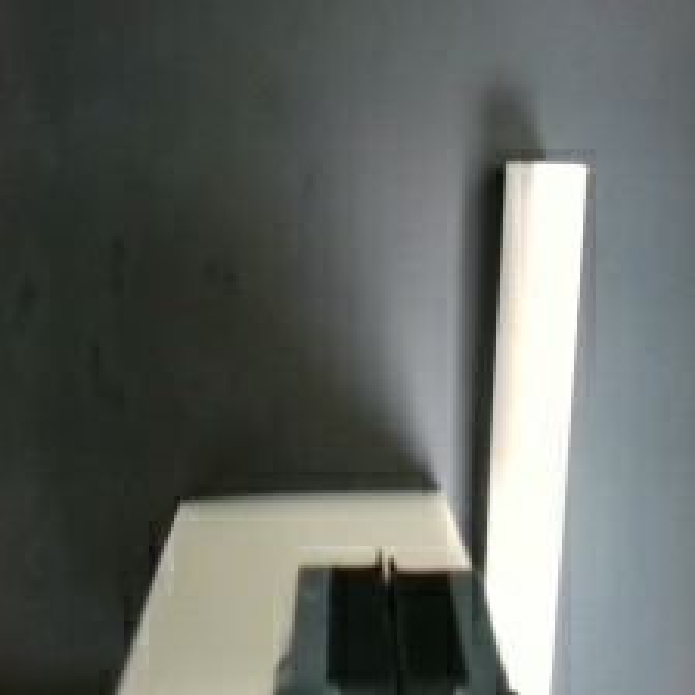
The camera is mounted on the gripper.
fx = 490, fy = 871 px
depth of pixel (159,32)
A: 19.8 cm
B: 9.7 cm
C: 82.2 cm
D: 40.4 cm
Answer: A: 19.8 cm
From the camera's point of view, is pixel (646,659) or pixel (134,358) farther away?
A: pixel (646,659)
B: pixel (134,358)
Answer: A: pixel (646,659)
Next, the distance between pixel (373,383) and pixel (134,358).
A: 5.6 cm
B: 19.4 cm
C: 10.4 cm
D: 3.0 cm
Answer: C: 10.4 cm
How far apart are pixel (671,178) and pixel (159,32) in real space, point to point?
A: 22.7 cm
B: 48.1 cm
Answer: A: 22.7 cm
Depth estimate for pixel (165,271), please.
A: 20.9 cm
B: 12.4 cm
C: 7.4 cm
D: 4.4 cm
Answer: A: 20.9 cm
Distance of pixel (128,392) relative to pixel (165,271)?
A: 13.3 cm
B: 3.4 cm
C: 1.7 cm
D: 6.8 cm
Answer: B: 3.4 cm
How far away from the viewer does pixel (128,392) sit?
A: 21.3 cm
B: 35.4 cm
Answer: A: 21.3 cm
